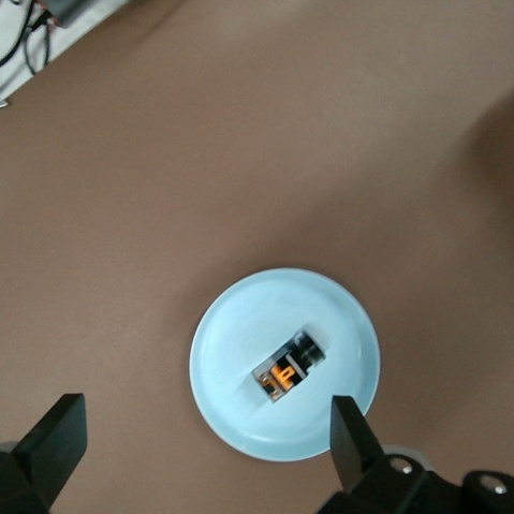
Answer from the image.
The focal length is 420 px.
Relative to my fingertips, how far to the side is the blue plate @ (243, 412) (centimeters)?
1.8 cm to the right, roughly.
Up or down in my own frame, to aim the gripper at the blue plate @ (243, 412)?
It's down.
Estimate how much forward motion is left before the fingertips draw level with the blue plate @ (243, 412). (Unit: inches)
Around 9.4 in to go.
